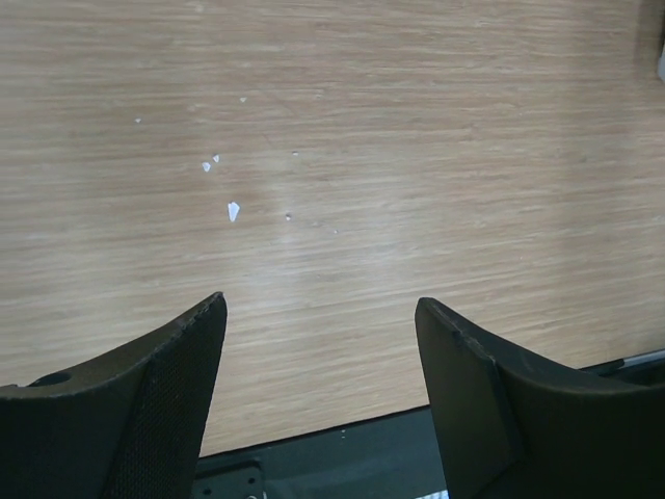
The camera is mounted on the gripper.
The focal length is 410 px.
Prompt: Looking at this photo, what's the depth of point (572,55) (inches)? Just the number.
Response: 15.9

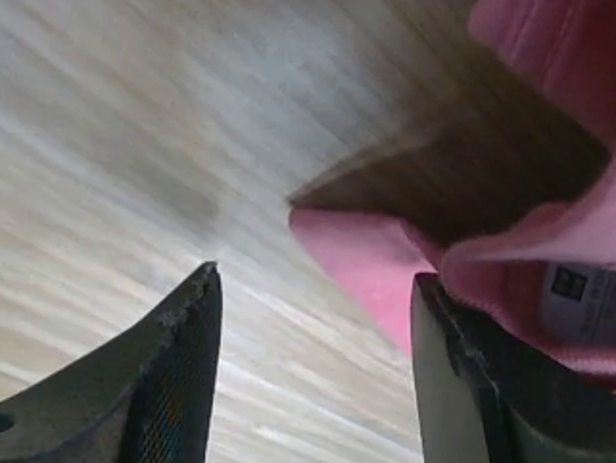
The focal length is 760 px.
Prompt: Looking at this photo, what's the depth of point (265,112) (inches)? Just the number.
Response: 5.1

